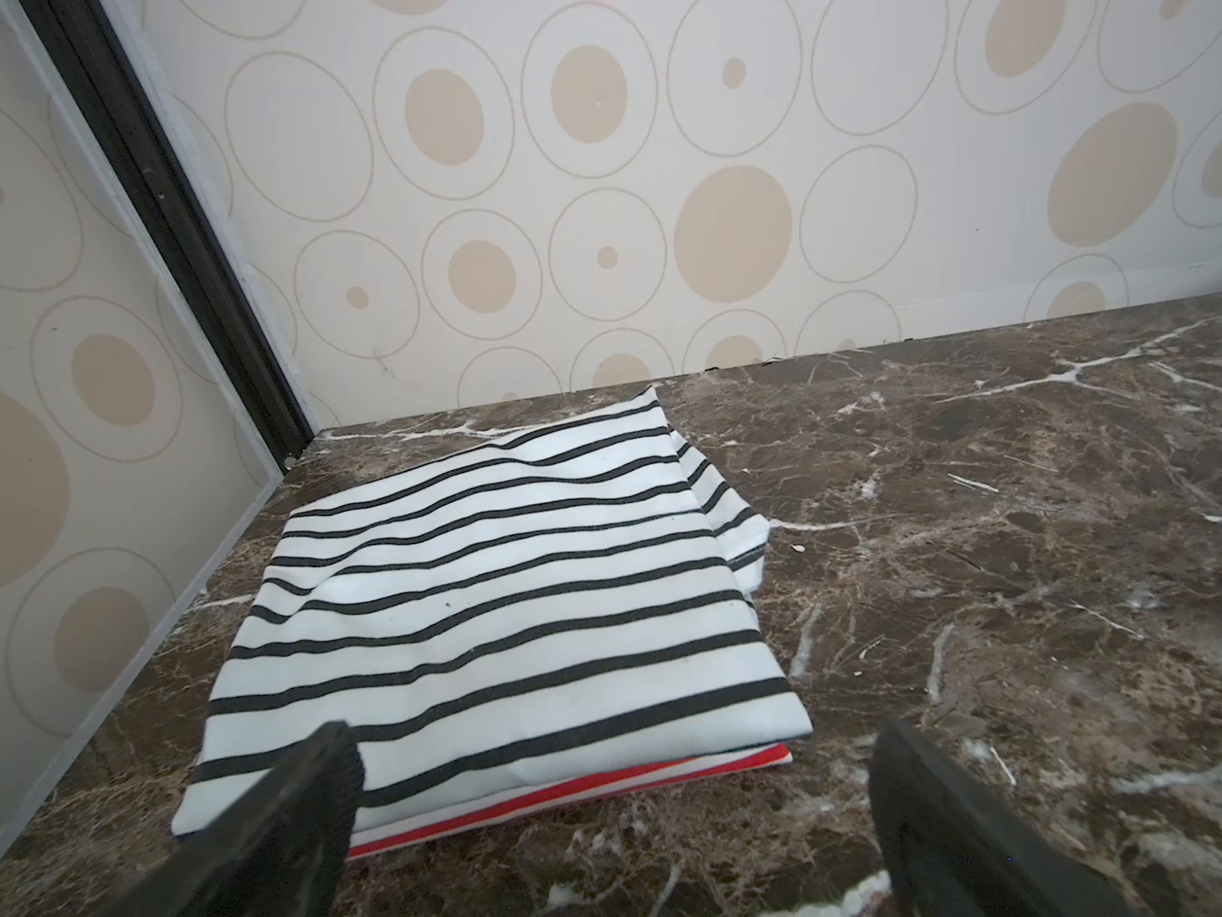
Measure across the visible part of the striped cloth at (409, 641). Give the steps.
True size ~ 21.3 cm
Opposite edges: (214, 684), (761, 565)
Apparent size = sqrt((761 - 214)**2 + (684 - 565)**2) = 560 px
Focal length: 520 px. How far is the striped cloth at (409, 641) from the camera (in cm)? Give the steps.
Distance from the camera = focal length * true size / apparent size = 520 * 21.3 / 560 = 19.8 cm
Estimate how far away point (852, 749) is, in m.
0.197
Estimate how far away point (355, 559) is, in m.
0.235
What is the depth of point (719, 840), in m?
0.179
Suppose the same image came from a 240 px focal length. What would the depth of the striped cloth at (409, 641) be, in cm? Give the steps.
Distance from the camera = focal length * true size / apparent size = 240 * 21.3 / 560 = 9.1 cm
